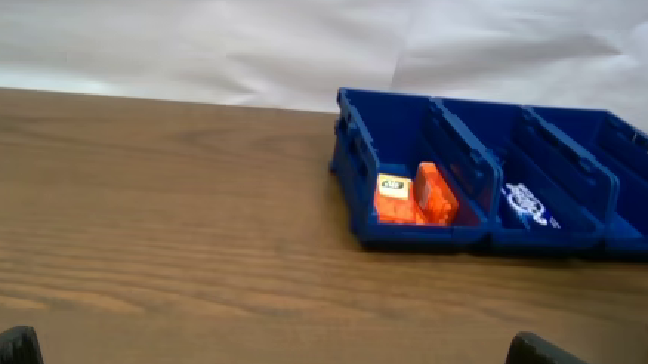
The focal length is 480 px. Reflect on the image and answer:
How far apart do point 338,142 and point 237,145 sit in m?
0.112

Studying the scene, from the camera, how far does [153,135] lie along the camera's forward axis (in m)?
0.496

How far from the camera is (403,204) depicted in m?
0.414

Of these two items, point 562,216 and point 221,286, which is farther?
point 562,216

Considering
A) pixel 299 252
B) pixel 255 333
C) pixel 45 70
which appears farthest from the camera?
pixel 45 70

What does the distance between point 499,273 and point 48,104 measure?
19.54 inches

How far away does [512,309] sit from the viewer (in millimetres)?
372

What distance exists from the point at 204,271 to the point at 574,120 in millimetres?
417

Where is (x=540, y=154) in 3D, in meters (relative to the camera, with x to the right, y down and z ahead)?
(0.202, -0.026, 0.480)

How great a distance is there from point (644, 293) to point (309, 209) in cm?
27.8

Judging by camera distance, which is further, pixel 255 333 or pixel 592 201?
pixel 592 201

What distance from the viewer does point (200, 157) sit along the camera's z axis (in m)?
0.475

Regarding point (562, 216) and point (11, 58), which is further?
point (11, 58)

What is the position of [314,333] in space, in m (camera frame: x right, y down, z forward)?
(-0.007, 0.099, 0.315)

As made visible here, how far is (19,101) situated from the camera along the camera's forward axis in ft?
1.673

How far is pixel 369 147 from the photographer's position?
389 mm

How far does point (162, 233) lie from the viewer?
1.210 ft

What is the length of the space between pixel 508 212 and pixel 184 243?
0.280 m

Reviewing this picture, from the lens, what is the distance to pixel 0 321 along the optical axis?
0.270 meters

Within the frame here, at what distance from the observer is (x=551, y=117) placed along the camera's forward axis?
53.4cm

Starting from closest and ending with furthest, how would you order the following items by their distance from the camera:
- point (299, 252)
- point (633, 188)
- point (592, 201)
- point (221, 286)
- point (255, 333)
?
1. point (255, 333)
2. point (221, 286)
3. point (299, 252)
4. point (592, 201)
5. point (633, 188)

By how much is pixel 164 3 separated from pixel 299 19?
0.501ft

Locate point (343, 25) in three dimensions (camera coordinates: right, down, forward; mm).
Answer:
(21, -180, 562)
